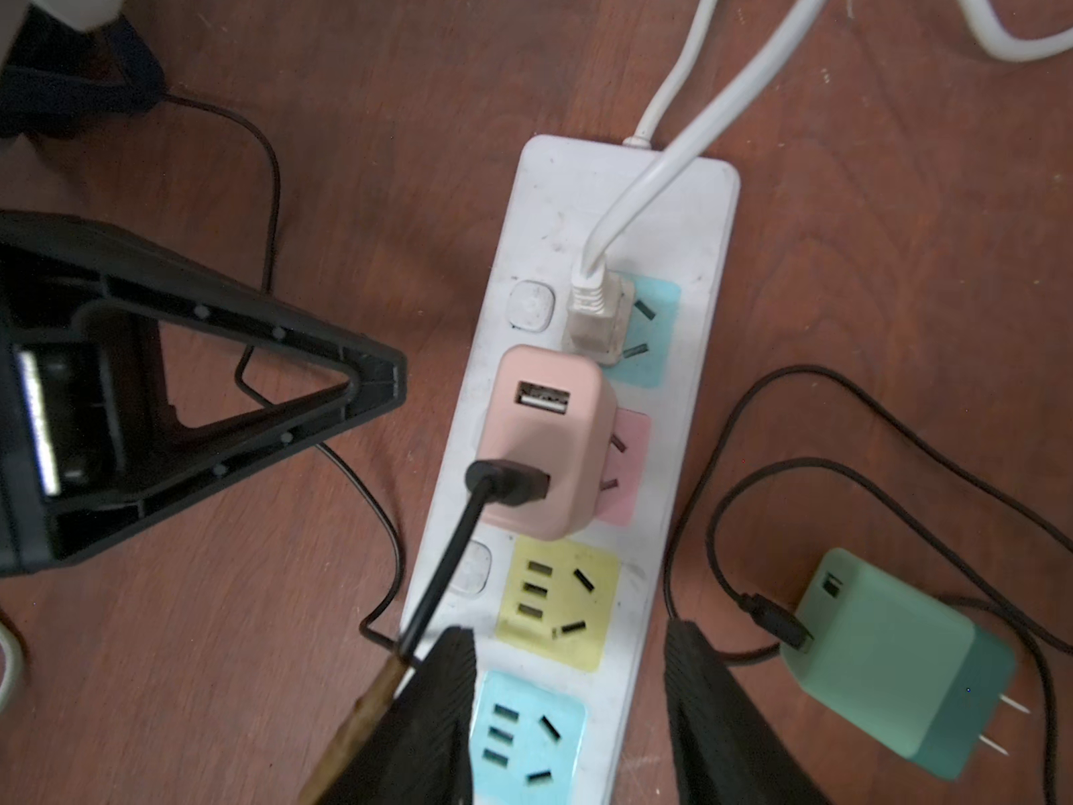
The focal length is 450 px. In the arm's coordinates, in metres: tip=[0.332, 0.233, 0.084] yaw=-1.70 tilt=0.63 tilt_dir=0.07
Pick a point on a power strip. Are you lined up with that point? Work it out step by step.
Power strip: at (565, 181)
Spot straight below the gripper: (603, 602)
Error right in the picture: about -0.013 m
Error up in the picture: about 0.130 m
Picture right, in the arm's axes = (cos(yaw), sin(yaw)) = (cos(-1.70), sin(-1.70)) = (-0.129, -0.992)
Picture up, in the arm's axes = (-sin(yaw), cos(yaw)) = (0.992, -0.129)
Move = error right * picture right + error up * picture up = -0.013 * (-0.129, -0.992) + 0.130 * (0.992, -0.129) = (0.131, -0.004) m
Goal = tip + move = (0.332, 0.233) + (0.131, -0.004) = (0.463, 0.229) m
Distance to move = sqrt(0.131^2 + (-0.004)^2) = 0.131 m
Lined up (within 0.02 m)? 0.131 >= 0.02, so no
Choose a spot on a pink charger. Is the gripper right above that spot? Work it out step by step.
Pink charger: at (544, 441)
Spot straight below the gripper: (603, 602)
Error right in the picture: about -0.009 m
Error up in the picture: about 0.042 m
Picture right, in the arm's axes = (cos(yaw), sin(yaw)) = (cos(-1.70), sin(-1.70)) = (-0.129, -0.992)
Picture up, in the arm's axes = (-sin(yaw), cos(yaw)) = (0.992, -0.129)
Move = error right * picture right + error up * picture up = -0.009 * (-0.129, -0.992) + 0.042 * (0.992, -0.129) = (0.043, 0.004) m
Goal = tip + move = (0.332, 0.233) + (0.043, 0.004) = (0.375, 0.237) m
Distance to move = sqrt(0.043^2 + 0.004^2) = 0.043 m
Lined up (within 0.02 m)? 0.043 >= 0.02, so no
